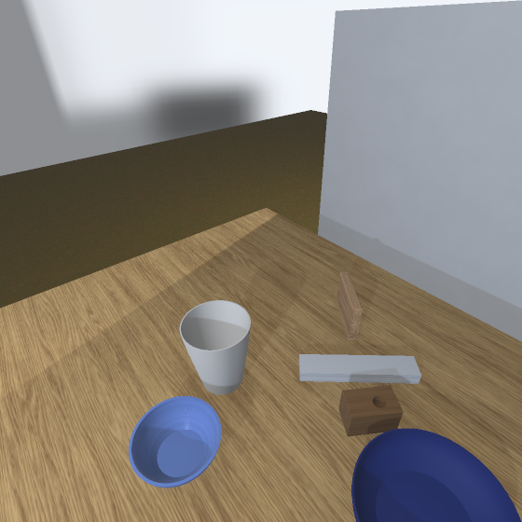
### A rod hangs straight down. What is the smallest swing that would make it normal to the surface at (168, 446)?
0 deg.

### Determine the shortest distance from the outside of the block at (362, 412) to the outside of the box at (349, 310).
10.9 cm.

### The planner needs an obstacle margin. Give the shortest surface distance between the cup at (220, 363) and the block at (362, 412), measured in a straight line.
12.5 cm.

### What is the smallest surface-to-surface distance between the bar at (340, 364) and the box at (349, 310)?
4.3 cm.

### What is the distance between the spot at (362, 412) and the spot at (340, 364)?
8.8 cm.

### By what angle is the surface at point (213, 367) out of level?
82 deg.

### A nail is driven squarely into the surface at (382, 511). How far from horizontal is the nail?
90 deg.

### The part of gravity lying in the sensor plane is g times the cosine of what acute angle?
35 deg.

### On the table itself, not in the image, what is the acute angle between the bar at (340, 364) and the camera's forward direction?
86 deg.

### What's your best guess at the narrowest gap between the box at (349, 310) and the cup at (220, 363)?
16.0 cm.

